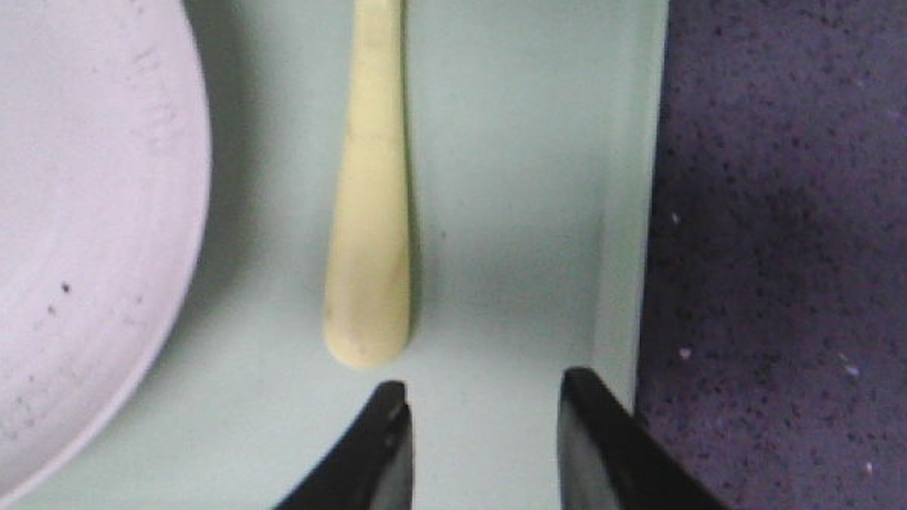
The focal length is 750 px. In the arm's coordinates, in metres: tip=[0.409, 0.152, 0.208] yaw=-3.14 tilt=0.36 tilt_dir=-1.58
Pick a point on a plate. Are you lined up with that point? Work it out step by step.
Plate: pixel (101, 101)
Spot straight below the gripper: (498, 346)
Error right in the picture ≈ -0.099 m
Error up in the picture ≈ 0.067 m
Picture right, in the arm's axes = (cos(yaw), sin(yaw)) = (cos(-3.14), sin(-3.14)) = (-1.000, -0.002)
Picture up, in the arm's axes = (-sin(yaw), cos(yaw)) = (0.002, -1.000)
Move = error right × picture right + error up × picture up = -0.099 × (-1.000, -0.002) + 0.067 × (0.002, -1.000) = (0.099, -0.067) m
Goal = tip + move = (0.409, 0.152) + (0.099, -0.067) = (0.508, 0.085) m
Distance to move = √(0.099² + (-0.067)²) = 0.120 m
Lined up (within 0.02 m)? 0.120 ≥ 0.02, so no
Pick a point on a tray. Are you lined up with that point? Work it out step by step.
Tray: pixel (536, 8)
Spot straight below the gripper: (498, 346)
Error right in the picture ≈ 0.013 m
Error up in the picture ≈ 0.092 m
Picture right, in the arm's axes = (cos(yaw), sin(yaw)) = (cos(-3.14), sin(-3.14)) = (-1.000, -0.002)
Picture up, in the arm's axes = (-sin(yaw), cos(yaw)) = (0.002, -1.000)
Move = error right × picture right + error up × picture up = 0.013 × (-1.000, -0.002) + 0.092 × (0.002, -1.000) = (-0.013, -0.092) m
Goal = tip + move = (0.409, 0.152) + (-0.013, -0.092) = (0.396, 0.060) m
Distance to move = √((-0.013)² + (-0.092)²) = 0.093 m
Lined up (within 0.02 m)? 0.093 ≥ 0.02, so no
